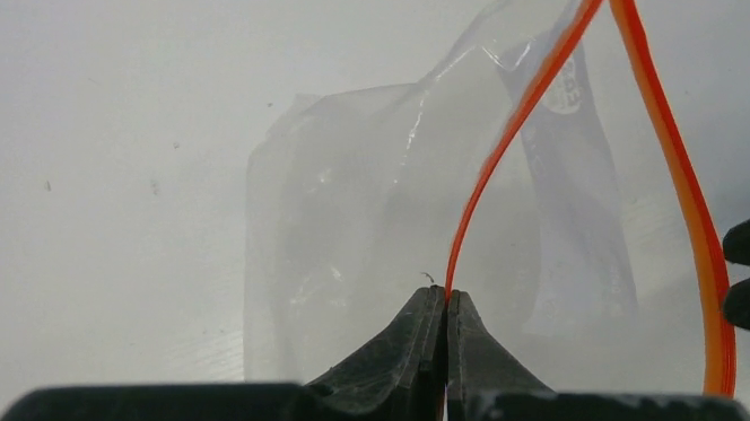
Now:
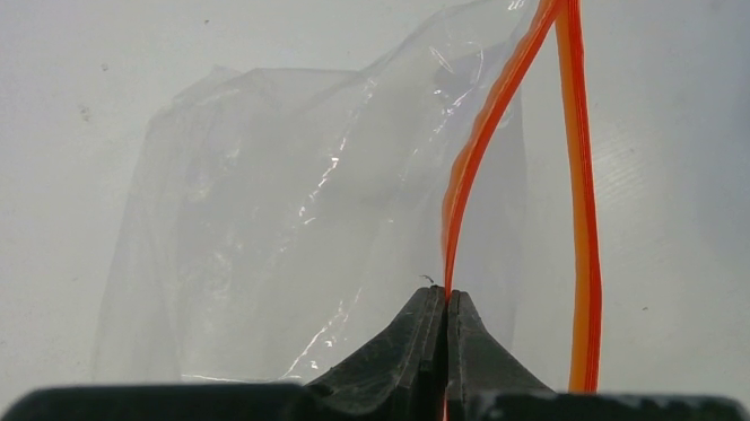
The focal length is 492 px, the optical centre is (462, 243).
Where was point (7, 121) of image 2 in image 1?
[89, 192]
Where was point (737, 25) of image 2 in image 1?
out of view
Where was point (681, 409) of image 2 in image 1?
on the gripper
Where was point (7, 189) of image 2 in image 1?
[82, 255]
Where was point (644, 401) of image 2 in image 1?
on the gripper
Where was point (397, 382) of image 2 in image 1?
on the gripper
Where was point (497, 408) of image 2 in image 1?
on the gripper
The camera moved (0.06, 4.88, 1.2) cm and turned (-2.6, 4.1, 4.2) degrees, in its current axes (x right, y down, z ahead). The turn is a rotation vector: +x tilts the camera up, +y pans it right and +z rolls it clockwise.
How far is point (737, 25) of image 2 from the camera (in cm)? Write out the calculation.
Same point in image 1: out of view, so can't triangulate
Depth by eye ≈ 43.0 cm
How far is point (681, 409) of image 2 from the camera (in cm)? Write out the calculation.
Same point in image 1: it moves with the camera, so can't triangulate
Depth by eye ≈ 3.3 cm
